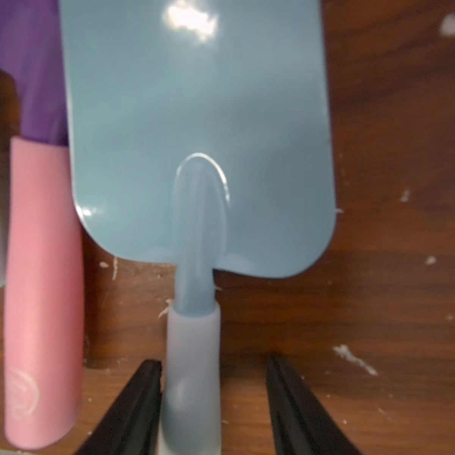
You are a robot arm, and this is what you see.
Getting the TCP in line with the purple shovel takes 58 mm left and 102 mm up.
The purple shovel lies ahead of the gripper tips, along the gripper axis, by 22 mm.
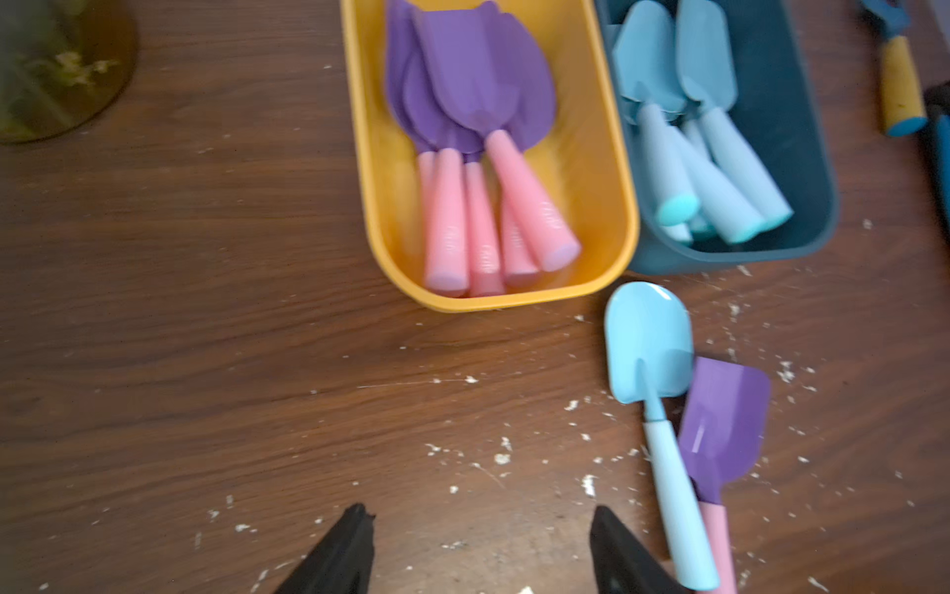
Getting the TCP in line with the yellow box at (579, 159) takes 81 mm right and 70 mm up.
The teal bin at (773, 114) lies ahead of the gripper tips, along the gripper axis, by 267 mm.
